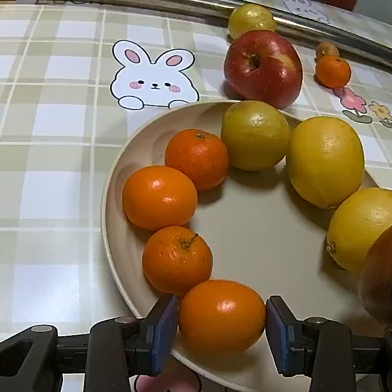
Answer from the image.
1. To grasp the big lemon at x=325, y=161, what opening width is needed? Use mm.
49 millimeters.
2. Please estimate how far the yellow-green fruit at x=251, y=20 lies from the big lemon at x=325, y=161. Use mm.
188 millimeters.
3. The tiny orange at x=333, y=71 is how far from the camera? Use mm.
338 millimeters.
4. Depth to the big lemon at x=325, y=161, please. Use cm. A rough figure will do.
22 centimeters.
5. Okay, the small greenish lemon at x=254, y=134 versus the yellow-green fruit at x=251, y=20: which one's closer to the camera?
The small greenish lemon.
